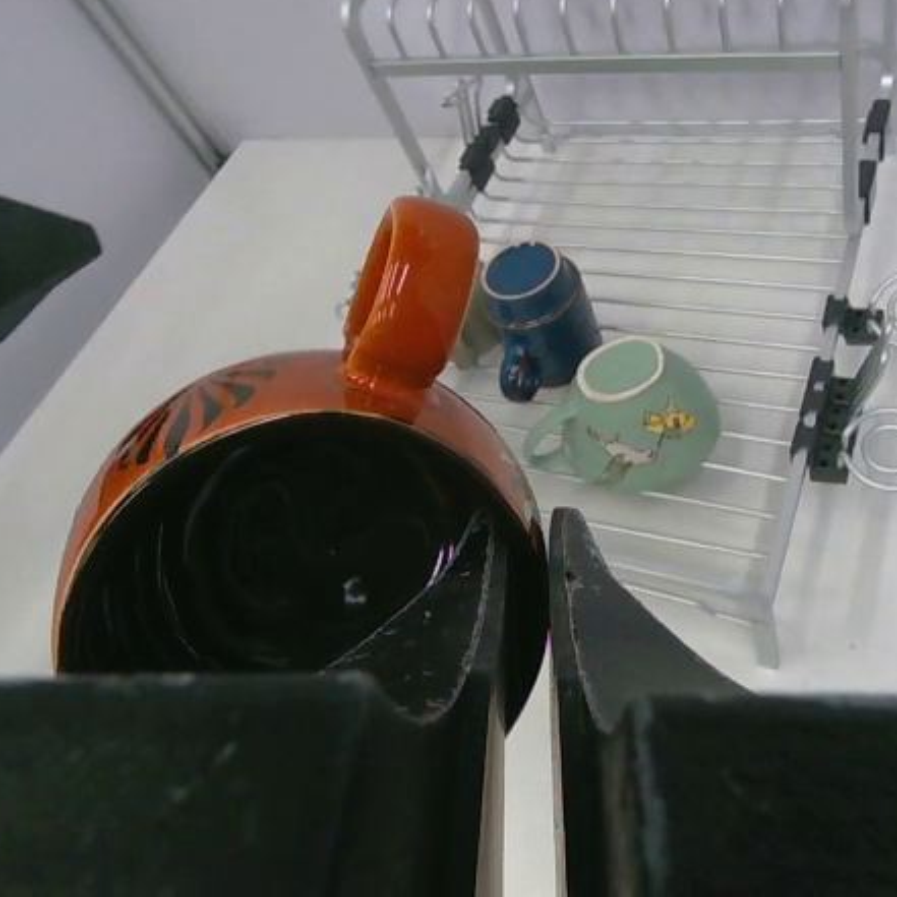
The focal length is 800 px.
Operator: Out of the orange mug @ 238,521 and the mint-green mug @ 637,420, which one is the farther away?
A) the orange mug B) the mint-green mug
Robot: B
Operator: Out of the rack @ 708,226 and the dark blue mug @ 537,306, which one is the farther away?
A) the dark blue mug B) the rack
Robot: B
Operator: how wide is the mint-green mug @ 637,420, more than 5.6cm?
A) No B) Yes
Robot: B
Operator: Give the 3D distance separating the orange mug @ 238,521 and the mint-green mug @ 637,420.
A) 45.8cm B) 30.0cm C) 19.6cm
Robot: B
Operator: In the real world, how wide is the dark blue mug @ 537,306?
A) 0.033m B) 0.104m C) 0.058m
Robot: C
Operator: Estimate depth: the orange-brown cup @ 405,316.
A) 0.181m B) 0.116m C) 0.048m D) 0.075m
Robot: B
